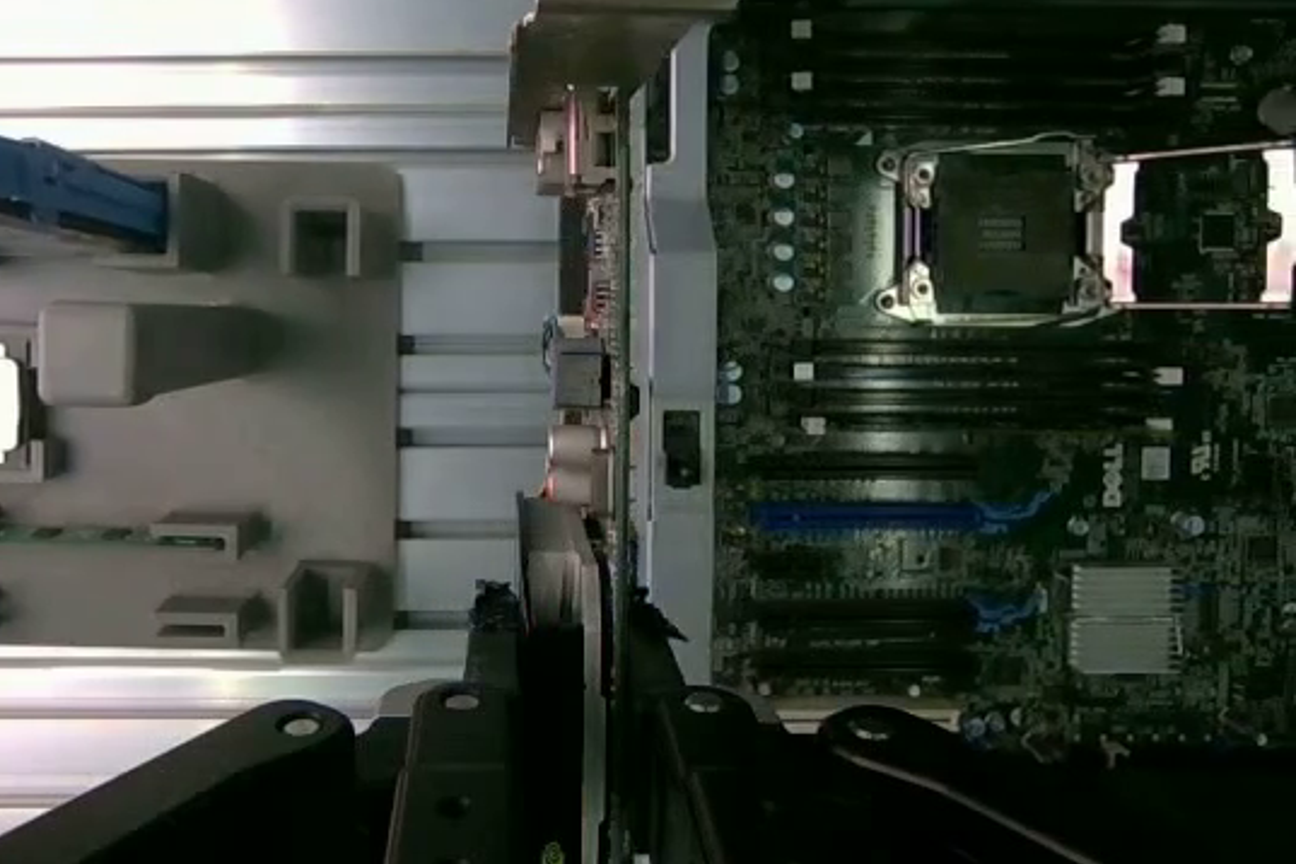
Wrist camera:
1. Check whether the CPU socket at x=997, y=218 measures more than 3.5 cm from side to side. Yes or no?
yes
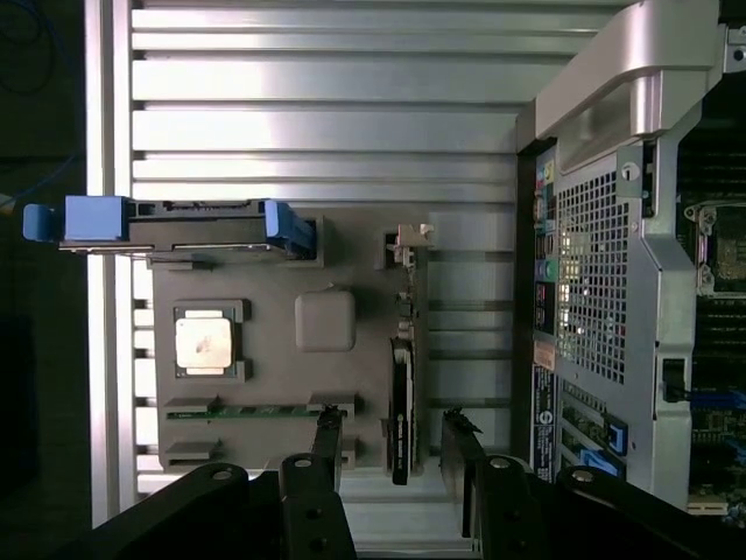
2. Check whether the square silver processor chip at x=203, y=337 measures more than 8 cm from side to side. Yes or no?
no
